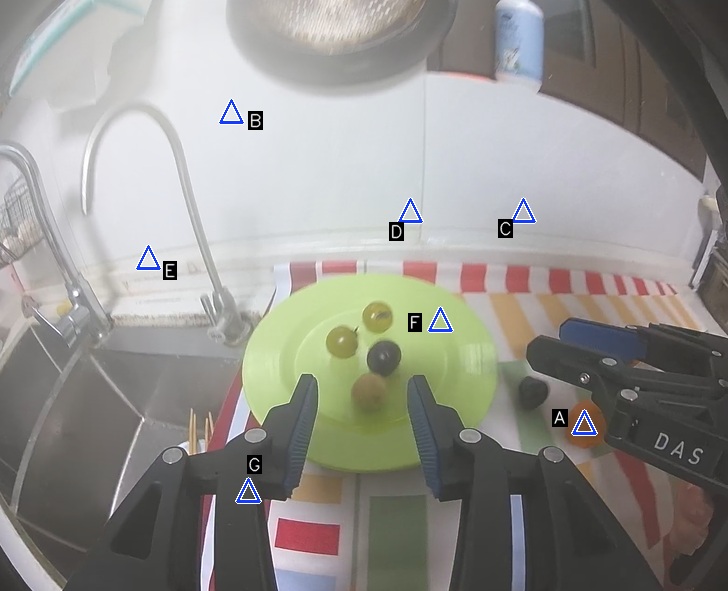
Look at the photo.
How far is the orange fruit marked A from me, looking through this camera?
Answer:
0.153 m
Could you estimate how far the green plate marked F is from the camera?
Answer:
0.276 m
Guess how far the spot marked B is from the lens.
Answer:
0.243 m
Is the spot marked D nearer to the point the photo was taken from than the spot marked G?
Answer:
no
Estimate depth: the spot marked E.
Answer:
0.347 m
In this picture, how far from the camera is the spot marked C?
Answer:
0.315 m
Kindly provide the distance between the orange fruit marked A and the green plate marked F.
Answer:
0.169 m
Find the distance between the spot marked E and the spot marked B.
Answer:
0.256 m
